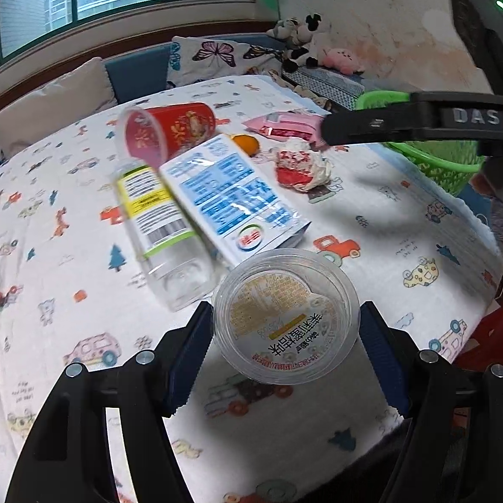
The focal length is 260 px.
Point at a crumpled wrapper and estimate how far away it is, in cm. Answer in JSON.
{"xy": [305, 166], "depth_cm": 24.9}
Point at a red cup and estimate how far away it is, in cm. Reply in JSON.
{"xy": [168, 132], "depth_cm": 24.0}
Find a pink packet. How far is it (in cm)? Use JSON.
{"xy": [286, 126], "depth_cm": 33.2}
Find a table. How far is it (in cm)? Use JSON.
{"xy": [435, 222], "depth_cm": 26.8}
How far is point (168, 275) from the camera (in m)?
0.15
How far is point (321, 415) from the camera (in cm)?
14.0
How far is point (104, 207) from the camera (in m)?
0.24
